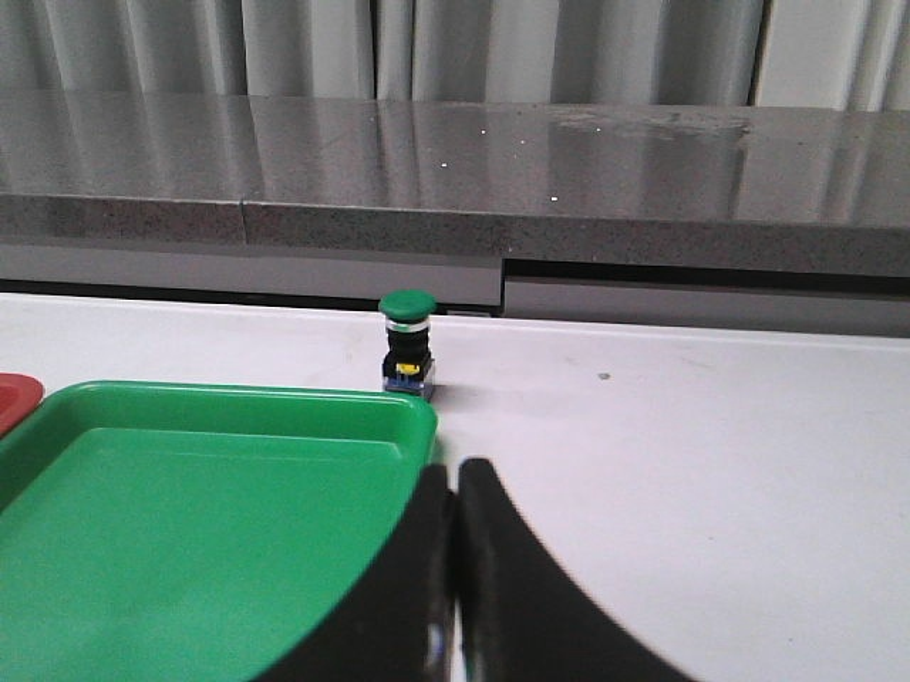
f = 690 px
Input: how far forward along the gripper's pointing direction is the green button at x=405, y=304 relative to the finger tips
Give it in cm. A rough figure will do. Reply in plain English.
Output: The remaining forward travel before the fingers are even with the green button at x=405, y=304 is 33 centimeters.
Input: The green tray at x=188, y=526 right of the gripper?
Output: No.
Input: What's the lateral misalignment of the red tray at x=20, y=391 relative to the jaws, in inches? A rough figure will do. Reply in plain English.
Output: With respect to the gripper tips, the lateral displacement of the red tray at x=20, y=391 is 11 inches to the left.
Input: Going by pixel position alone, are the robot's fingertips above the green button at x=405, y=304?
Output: No.
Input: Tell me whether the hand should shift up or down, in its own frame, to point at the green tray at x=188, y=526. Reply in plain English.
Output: In the tool frame, pointing straight at the green tray at x=188, y=526 requires the gripper to move down.
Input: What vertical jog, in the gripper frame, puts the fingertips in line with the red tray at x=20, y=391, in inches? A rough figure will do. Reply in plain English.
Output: The TCP, moving up or down in the end effector's frame to center on the red tray at x=20, y=391, needs to go 5 inches down.
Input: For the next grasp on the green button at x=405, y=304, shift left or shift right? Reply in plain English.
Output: The lateral correction needed for the green button at x=405, y=304 is to the left.
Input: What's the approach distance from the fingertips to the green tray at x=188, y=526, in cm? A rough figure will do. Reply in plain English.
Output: The approach depth from the fingertips to the green tray at x=188, y=526 is about 22 centimeters.
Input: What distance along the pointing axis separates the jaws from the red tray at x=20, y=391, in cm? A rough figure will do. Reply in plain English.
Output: The along-axis distance from the fingertips to the red tray at x=20, y=391 works out to 30 centimeters.
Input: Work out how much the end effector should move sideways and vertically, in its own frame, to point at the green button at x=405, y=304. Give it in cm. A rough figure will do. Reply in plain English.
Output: The sideways and vertical offset from the gripper's axis to the green button at x=405, y=304 is 3 centimeters to the left and 8 centimeters down.
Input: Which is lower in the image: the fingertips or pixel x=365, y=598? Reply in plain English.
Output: Pixel x=365, y=598 is lower in the image.
